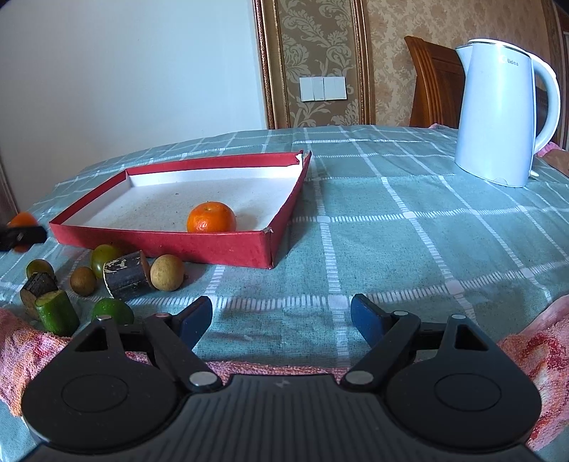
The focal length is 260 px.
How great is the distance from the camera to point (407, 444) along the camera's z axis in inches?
1.34

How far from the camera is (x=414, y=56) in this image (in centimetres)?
81.2

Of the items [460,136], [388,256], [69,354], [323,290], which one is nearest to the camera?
[69,354]

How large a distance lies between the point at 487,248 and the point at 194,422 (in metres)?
0.258

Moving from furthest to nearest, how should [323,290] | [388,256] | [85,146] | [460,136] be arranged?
[85,146] → [460,136] → [388,256] → [323,290]

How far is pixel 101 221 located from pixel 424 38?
1361mm

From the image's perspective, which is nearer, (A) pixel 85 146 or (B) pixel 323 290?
(B) pixel 323 290

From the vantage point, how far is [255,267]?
20.4 centimetres

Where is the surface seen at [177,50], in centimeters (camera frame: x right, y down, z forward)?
(-36.9, -65.9, 71.9)

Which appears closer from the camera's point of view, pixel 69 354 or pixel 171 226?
pixel 69 354

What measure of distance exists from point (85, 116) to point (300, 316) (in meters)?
1.082

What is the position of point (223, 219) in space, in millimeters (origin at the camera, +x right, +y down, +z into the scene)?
(-49, -15, 220)

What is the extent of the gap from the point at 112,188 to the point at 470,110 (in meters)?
0.597

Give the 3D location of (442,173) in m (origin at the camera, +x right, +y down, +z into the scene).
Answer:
(0.242, -0.096, 0.341)

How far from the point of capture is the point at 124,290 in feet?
0.564

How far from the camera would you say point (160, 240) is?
20.7cm

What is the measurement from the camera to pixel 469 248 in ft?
0.644

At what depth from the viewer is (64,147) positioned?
0.760m

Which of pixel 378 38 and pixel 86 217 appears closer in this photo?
pixel 86 217

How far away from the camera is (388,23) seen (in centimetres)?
77.0

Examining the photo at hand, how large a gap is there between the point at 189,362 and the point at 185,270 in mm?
160

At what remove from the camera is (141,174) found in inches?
15.83

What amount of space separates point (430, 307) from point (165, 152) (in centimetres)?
67.2
